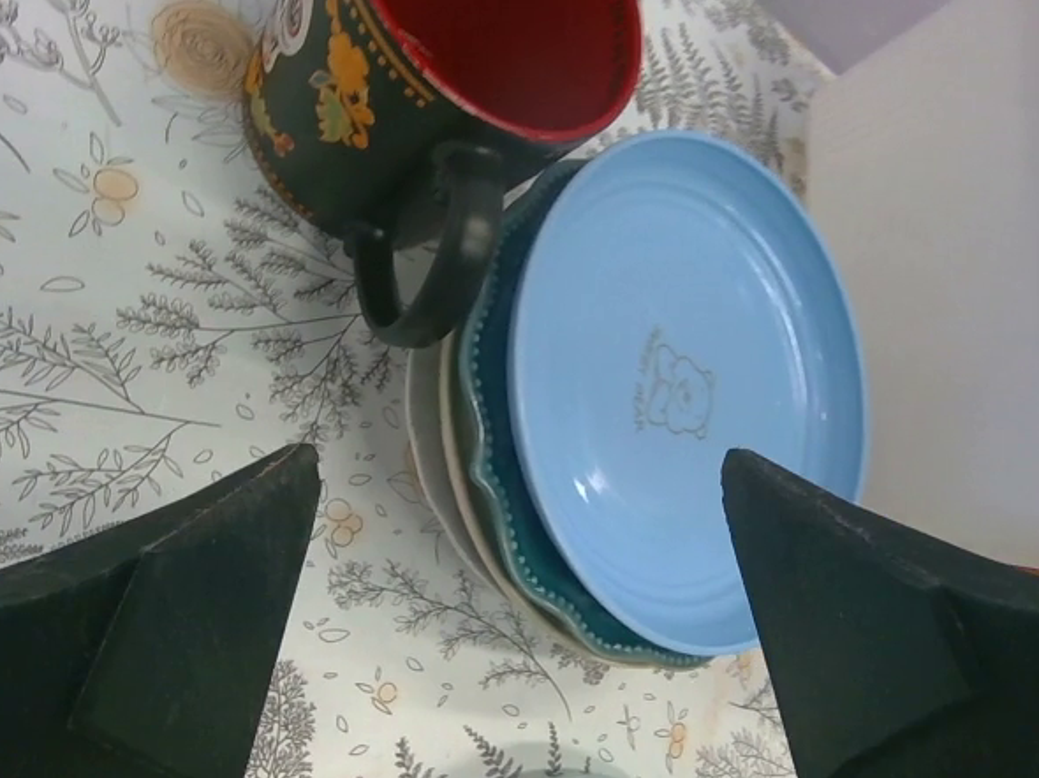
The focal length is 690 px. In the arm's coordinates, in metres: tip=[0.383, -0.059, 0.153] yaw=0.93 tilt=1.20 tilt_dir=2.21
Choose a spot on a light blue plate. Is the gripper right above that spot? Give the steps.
Light blue plate: at (685, 333)
Where the gripper would land: (306, 493)
Error right in the picture: about 0.129 m
Error up in the picture: about 0.068 m
Picture right, in the arm's axes = (cos(yaw), sin(yaw)) = (cos(0.93), sin(0.93)) = (0.598, 0.802)
Picture up, in the arm's axes = (-sin(yaw), cos(yaw)) = (-0.802, 0.598)
Move = error right * picture right + error up * picture up = 0.129 * (0.598, 0.802) + 0.068 * (-0.802, 0.598) = (0.023, 0.144) m
Goal = tip + move = (0.383, -0.059) + (0.023, 0.144) = (0.406, 0.085) m
Length of the move = sqrt(0.023^2 + 0.144^2) = 0.146 m
Lined up (within 0.02 m)? 0.146 >= 0.02, so no
